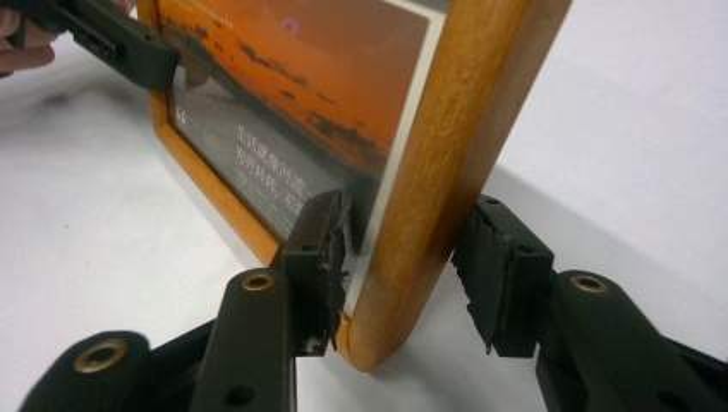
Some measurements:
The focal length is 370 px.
closest to cam between point x=503, y=93 and point x=62, y=263?
Out of point x=503, y=93 and point x=62, y=263, closest to the camera is point x=503, y=93.
closest to cam between point x=109, y=224 and point x=375, y=311?
Out of point x=109, y=224 and point x=375, y=311, closest to the camera is point x=375, y=311.
closest to cam between point x=689, y=294 and point x=438, y=121?
Out of point x=689, y=294 and point x=438, y=121, closest to the camera is point x=438, y=121.
What distance is point x=91, y=36 from the camera at in millimeters?
Point x=91, y=36 is at a depth of 146 mm.
